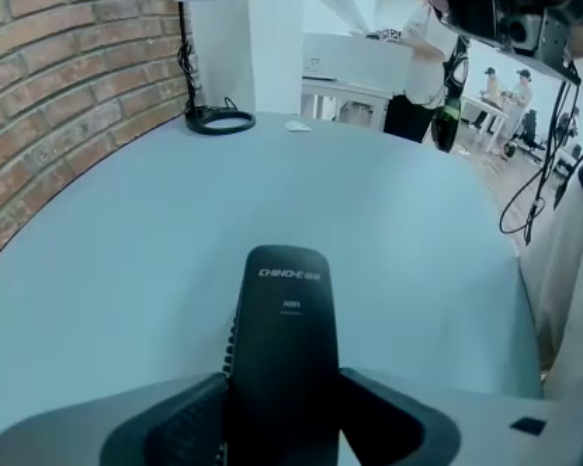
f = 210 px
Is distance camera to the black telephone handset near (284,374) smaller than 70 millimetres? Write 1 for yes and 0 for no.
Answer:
0
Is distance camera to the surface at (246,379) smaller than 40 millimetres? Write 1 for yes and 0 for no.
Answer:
0
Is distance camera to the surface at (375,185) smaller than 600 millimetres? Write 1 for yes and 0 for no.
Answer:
1
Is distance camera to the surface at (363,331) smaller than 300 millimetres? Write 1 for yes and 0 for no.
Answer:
1
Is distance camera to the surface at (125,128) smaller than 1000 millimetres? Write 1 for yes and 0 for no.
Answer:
1
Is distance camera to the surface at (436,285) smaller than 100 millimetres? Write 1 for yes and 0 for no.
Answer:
0
